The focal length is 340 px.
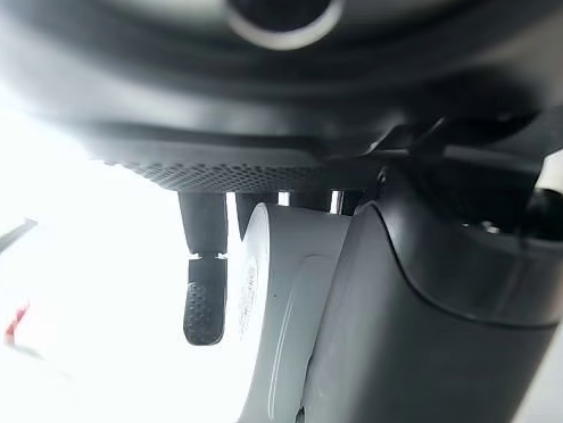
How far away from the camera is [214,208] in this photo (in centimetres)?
13.7

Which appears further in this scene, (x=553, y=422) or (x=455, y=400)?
(x=553, y=422)

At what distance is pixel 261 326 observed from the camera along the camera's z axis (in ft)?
0.29

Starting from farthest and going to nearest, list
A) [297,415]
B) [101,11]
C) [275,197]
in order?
[275,197], [297,415], [101,11]

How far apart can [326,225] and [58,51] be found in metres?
0.07

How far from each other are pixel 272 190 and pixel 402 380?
52mm

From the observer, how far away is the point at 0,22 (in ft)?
0.14

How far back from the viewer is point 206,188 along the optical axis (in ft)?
0.29

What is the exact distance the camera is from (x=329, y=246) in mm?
97

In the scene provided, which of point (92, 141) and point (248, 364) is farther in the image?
point (248, 364)

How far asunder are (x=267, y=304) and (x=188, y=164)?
4.1cm

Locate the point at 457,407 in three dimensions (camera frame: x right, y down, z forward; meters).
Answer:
(0.031, 0.034, 0.056)

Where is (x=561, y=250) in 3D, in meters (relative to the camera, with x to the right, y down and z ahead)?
(0.040, 0.006, 0.048)

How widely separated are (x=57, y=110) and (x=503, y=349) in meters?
0.08

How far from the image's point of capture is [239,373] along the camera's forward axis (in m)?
0.10

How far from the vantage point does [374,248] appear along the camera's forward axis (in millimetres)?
60

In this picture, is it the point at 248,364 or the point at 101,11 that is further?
the point at 248,364

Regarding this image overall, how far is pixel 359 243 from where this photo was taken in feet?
0.22

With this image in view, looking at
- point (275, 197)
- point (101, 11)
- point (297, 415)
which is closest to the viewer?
point (101, 11)

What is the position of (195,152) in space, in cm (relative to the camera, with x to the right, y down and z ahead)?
(-1.6, -1.0, 6.4)

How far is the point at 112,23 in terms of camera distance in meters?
0.04

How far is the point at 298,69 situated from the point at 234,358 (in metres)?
0.09
